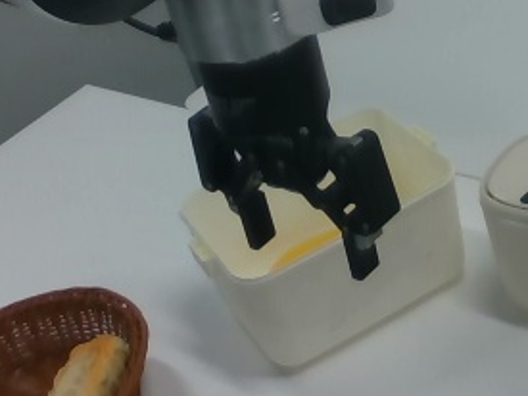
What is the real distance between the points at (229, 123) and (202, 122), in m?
0.071
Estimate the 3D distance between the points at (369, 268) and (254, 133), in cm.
11.8
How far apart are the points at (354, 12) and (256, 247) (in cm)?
20.9
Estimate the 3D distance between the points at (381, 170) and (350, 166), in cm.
2.5
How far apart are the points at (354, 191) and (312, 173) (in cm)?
3.4
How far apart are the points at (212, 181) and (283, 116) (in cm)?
12.0
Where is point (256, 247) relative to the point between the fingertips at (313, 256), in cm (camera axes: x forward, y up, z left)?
1.9, 0.5, 4.0
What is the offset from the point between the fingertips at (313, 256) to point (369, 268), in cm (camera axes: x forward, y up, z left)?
-4.3, -0.3, -3.8
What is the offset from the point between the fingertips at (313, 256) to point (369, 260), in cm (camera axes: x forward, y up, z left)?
-4.5, 0.2, -3.8
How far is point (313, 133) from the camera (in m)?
0.699
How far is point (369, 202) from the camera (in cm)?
69.6
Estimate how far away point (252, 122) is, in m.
0.684
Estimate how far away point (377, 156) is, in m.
0.699
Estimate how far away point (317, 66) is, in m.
0.693
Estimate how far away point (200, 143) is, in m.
0.766
